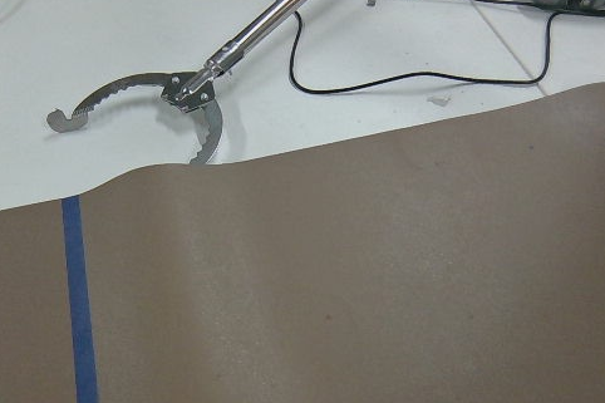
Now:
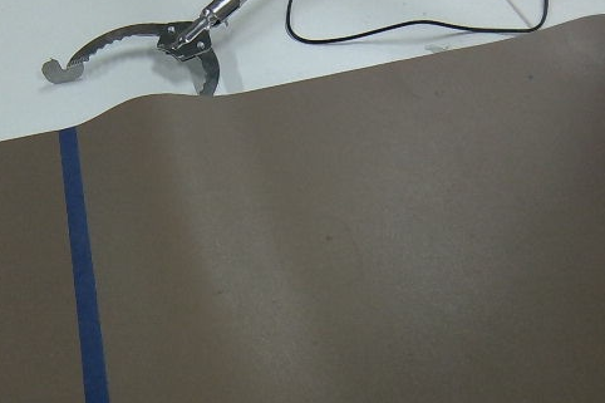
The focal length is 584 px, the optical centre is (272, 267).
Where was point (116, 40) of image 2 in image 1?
[120, 90]
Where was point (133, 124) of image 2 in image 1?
[136, 194]
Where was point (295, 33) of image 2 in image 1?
[298, 82]
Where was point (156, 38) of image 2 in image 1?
[160, 88]
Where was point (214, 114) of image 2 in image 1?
[215, 185]
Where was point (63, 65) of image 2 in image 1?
[68, 115]
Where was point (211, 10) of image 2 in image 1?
[215, 61]
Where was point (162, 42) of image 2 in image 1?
[166, 92]
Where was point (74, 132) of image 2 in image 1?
[77, 202]
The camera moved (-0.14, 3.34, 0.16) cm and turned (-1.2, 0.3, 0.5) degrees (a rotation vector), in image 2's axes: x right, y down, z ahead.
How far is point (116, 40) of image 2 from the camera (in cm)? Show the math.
Same point in image 1: (120, 90)
Lens distortion: small
With the camera's turn undone = (120, 90) rotated by (1.2, -0.3, -0.5) degrees = (114, 78)
Disparity in y = 78 - 40 = 38 px
Pixels from centre = 78 - 267 = -189 px
Depth = (focal length · move down - pixels from centre · move ahead) / disparity = (584 · 3.34 - (-189) · 0.16) / 38 = (1950.56 - (-30.24)) / 38 = 1980.8 / 38 = 52.1 cm
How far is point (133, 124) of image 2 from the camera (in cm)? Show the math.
Same point in image 1: (136, 194)
Lens distortion: small
With the camera's turn undone = (136, 194) rotated by (1.2, -0.3, -0.5) degrees = (132, 183)
Disparity in y = 183 - 124 = 59 px
Pixels from centre = 183 - 267 = -84 px
Depth = (focal length · move down - pixels from centre · move ahead) / disparity = (584 · 3.34 - (-84) · 0.16) / 59 = (1950.56 - (-13.44)) / 59 = 1964 / 59 = 33.3 cm
